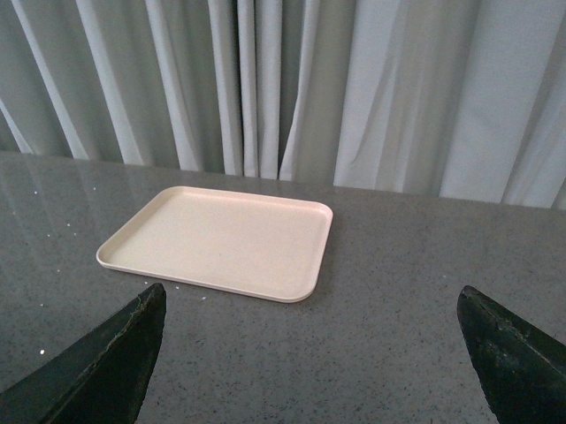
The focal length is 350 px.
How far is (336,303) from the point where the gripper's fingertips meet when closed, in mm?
333

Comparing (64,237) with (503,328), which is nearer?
(503,328)

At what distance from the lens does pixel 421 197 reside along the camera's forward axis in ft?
2.100

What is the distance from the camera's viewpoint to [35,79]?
75.1cm

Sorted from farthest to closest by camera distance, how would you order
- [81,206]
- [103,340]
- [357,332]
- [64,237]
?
[81,206] > [64,237] > [357,332] > [103,340]

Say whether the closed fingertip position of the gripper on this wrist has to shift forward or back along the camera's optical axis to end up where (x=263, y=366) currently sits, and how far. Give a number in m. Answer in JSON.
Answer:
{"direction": "forward", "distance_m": 0.248}

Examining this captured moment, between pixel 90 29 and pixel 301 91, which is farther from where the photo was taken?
pixel 90 29

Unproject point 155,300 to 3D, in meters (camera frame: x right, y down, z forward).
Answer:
(-0.033, 0.022, 0.090)

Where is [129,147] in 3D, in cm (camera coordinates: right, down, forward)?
(-32.6, -14.5, 74.3)

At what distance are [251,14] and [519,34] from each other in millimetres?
375

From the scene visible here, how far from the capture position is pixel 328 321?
1.297 feet

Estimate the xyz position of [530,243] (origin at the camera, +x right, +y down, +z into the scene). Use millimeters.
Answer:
(366, 40, 517)

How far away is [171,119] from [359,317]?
0.522 m

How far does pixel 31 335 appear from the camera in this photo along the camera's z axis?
38.4 cm

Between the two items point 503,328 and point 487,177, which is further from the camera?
point 487,177

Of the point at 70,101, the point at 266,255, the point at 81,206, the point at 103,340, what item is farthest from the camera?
the point at 70,101

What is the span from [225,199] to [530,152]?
1.641 ft

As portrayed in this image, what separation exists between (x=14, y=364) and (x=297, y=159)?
19.79 inches

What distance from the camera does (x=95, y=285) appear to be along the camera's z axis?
1.473ft

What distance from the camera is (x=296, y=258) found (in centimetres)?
49.0

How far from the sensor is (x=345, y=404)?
315 mm

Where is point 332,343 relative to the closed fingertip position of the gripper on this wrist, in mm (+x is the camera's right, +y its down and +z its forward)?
(45, 112, 271)

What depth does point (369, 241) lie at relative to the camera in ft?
1.721

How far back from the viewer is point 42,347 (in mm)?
369

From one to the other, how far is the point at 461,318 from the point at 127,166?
792mm

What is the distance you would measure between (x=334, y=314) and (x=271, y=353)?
8.8 centimetres

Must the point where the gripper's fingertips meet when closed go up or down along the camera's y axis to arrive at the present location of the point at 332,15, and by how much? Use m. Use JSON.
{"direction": "up", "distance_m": 0.318}
